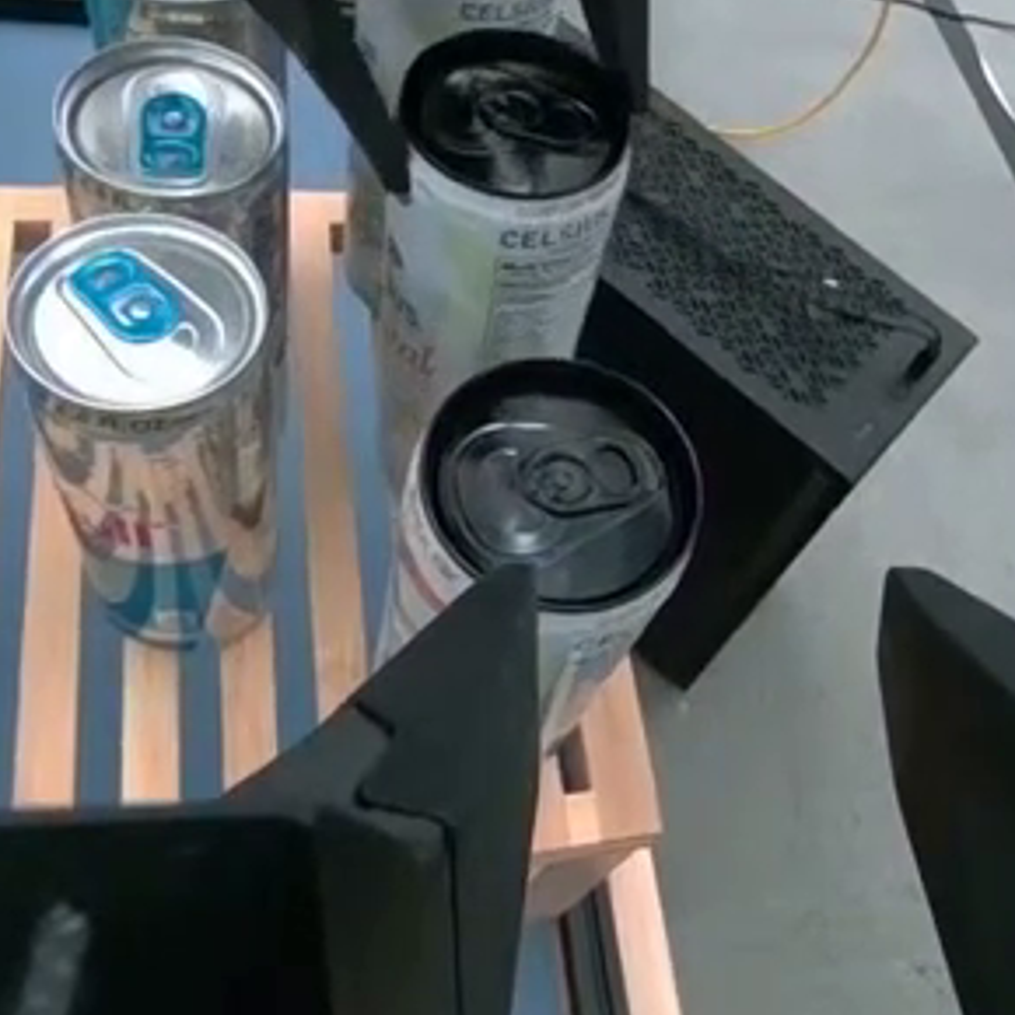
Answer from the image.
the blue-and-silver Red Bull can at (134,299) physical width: 2 inches
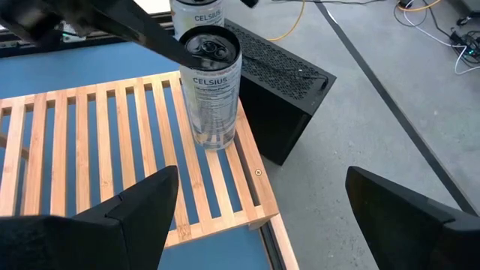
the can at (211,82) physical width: 2 inches
